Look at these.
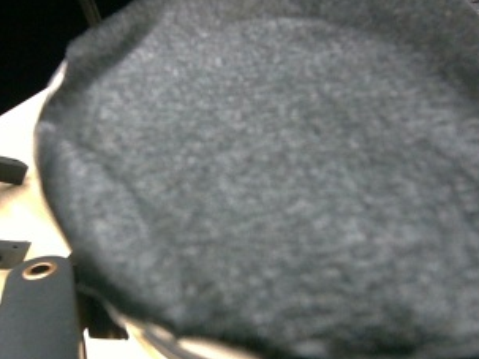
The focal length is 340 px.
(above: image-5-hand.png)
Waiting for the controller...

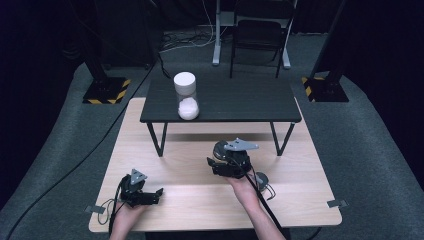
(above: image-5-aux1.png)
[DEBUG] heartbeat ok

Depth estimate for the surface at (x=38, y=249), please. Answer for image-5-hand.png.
264 mm

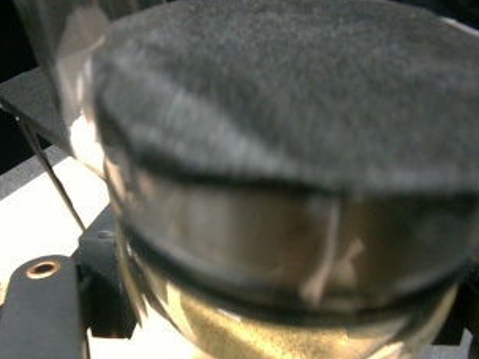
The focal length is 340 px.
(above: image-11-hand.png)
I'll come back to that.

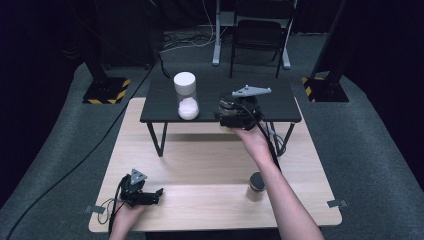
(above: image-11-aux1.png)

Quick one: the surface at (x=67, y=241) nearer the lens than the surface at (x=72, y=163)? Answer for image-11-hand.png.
yes

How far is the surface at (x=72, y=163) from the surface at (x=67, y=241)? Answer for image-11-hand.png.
146 mm

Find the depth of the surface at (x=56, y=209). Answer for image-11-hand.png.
450 mm

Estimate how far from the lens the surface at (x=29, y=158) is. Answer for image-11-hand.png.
1363 mm

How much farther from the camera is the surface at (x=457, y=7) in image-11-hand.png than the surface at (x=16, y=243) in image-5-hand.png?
1592 mm

